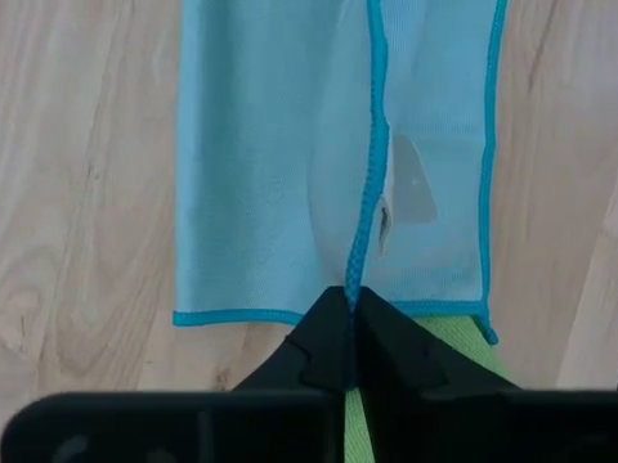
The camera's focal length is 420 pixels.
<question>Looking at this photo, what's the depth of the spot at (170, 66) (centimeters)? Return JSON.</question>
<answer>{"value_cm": 19.6}</answer>
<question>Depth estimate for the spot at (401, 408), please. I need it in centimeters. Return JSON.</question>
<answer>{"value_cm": 6.6}</answer>
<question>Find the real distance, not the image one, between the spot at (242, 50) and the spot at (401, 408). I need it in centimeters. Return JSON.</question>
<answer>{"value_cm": 18.0}</answer>
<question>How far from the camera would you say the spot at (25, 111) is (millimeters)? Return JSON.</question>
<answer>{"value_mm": 188}</answer>
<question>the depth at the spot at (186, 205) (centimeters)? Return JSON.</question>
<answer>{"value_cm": 19.7}</answer>
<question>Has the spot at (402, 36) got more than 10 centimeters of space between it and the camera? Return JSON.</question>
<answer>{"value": true}</answer>
